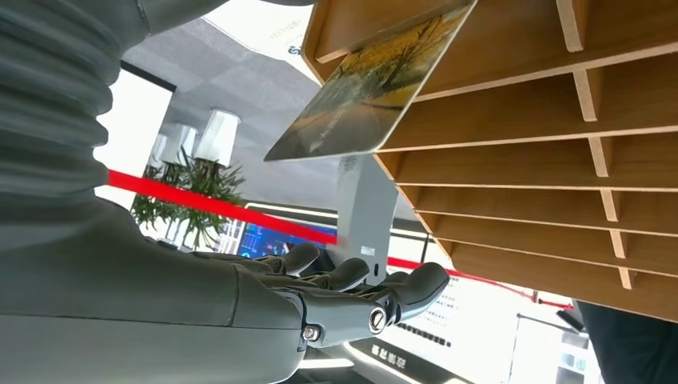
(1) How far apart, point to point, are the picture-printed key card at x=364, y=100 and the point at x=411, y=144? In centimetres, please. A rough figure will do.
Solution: 7
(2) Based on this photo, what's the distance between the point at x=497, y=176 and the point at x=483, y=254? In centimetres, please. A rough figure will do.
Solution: 8
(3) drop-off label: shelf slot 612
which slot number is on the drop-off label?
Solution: slot 612
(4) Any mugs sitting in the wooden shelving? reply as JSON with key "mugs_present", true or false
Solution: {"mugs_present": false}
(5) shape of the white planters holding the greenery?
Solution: tapered, like cut-off cones
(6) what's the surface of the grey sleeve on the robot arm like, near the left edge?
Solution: It has thick rounded ridges, like a bellows.
